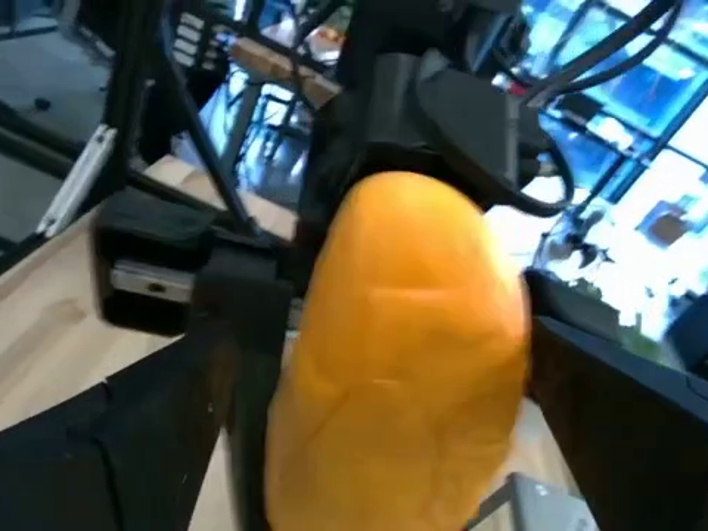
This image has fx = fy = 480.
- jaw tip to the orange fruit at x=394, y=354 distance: 2 centimeters
